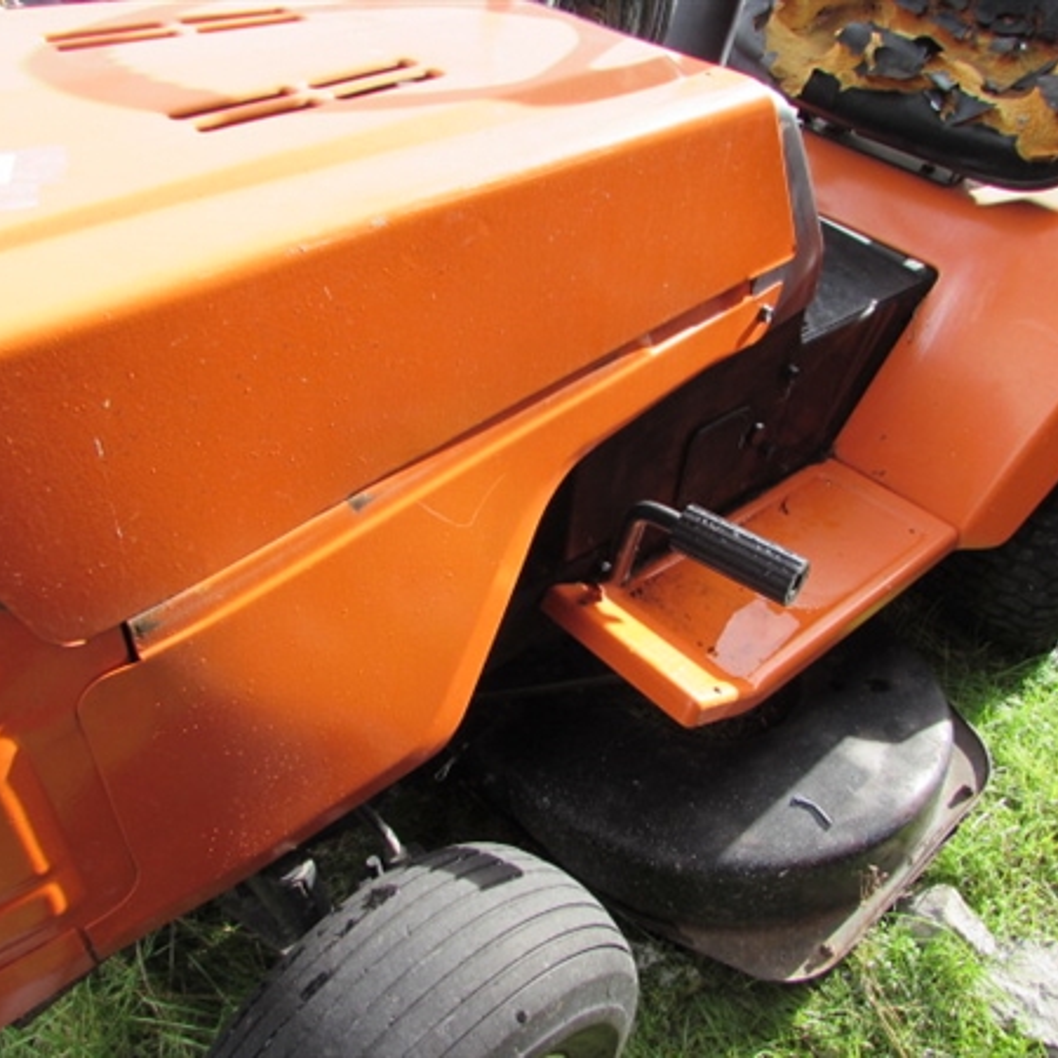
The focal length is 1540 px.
**which is nearer, the orange footrest platform or the hood vent slot at (304, 95)
Reply in plain English.**
The hood vent slot is in front.

**Give me the direct distance from the hood vent slot at (304, 95) to the control lever at (715, 548). Reply in plain English.**
Around 43cm.

**How much is the distance from the orange footrest platform at (744, 626) to point (586, 861)? Reply in plain English.**
Roughly 24cm in a straight line.

**Guess how far point (1040, 255) is from the lens. Reply in plain English.**
Roughly 144cm from the viewpoint.

**So how far away from us is the control lever in this picture? Reply in plain English.**
Its depth is about 112cm.

**For point (586, 861) and point (612, 273), whose distance to the camera is larger? Reply in plain English.**
Point (586, 861) is farther.

**Give me the depth of point (842, 560). Reply in plain English.**
Depth: 138cm.

**Now find how far point (842, 560) is from point (612, 273). Reply in plain English.**
approx 44cm

